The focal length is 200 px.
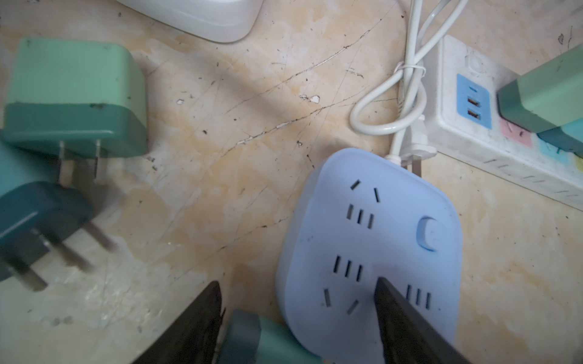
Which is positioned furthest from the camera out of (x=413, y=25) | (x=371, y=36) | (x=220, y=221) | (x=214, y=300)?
(x=371, y=36)

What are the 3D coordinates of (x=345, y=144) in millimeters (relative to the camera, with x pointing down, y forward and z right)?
(-22, 147, 36)

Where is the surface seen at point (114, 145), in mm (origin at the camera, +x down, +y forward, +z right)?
(-14, 94, -84)

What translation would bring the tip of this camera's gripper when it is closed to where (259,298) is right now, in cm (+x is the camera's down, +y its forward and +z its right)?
(1.2, 1.8, -1.9)

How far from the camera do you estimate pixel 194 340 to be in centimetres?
7.3

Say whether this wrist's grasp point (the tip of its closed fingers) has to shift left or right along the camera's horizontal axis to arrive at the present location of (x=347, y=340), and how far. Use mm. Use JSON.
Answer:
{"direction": "right", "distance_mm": 25}

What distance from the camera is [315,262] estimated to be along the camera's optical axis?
0.094 m

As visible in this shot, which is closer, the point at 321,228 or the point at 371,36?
the point at 321,228

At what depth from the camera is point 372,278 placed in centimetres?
10.0

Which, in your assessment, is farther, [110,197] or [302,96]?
[302,96]

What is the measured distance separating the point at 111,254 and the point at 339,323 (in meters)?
0.113

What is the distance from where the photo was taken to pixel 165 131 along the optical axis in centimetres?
11.7

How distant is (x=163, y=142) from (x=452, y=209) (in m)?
0.174

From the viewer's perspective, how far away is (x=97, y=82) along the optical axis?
0.291 feet

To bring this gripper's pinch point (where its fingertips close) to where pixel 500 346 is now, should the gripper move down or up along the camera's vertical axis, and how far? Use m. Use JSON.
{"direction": "down", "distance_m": 0.065}

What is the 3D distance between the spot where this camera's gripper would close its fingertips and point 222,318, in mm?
42

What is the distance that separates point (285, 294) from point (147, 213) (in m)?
0.081

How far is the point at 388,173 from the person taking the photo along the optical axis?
4.57 inches

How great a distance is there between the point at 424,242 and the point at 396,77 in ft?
0.375

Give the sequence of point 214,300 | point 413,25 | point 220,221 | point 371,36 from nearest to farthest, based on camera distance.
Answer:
point 214,300 < point 220,221 < point 413,25 < point 371,36

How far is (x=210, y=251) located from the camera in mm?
110

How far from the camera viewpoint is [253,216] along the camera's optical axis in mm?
120

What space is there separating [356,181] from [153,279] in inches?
4.45

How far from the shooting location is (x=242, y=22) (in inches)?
5.03

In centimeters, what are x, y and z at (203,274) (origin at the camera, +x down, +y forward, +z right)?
(4.8, 10.7, -4.8)

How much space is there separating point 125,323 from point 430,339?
12.6 cm

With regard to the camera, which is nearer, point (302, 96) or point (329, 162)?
point (329, 162)
